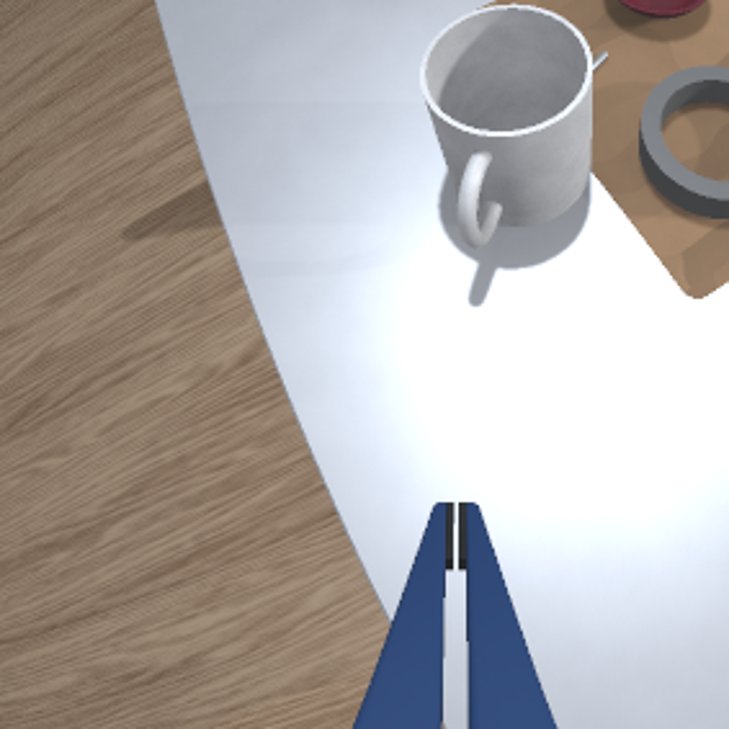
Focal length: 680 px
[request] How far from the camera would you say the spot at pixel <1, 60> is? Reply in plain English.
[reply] Roughly 79.0in.
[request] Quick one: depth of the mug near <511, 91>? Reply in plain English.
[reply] Somewhere near 15.6in.
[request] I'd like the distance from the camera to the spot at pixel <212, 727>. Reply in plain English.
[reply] I'd say 47.7in.
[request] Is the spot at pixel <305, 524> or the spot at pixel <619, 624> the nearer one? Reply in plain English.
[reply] It's the spot at pixel <619, 624>.
